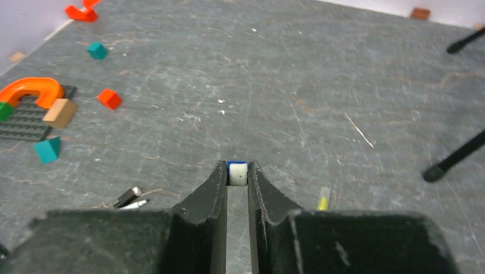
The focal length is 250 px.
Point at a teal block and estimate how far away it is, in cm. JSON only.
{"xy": [46, 148], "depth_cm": 40.4}
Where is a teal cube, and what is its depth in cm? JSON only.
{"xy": [96, 49], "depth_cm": 51.8}
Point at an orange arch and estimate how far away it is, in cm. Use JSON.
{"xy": [44, 88], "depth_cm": 46.8}
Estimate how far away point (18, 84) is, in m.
0.479
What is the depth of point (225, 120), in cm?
41.5
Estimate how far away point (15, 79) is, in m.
0.532
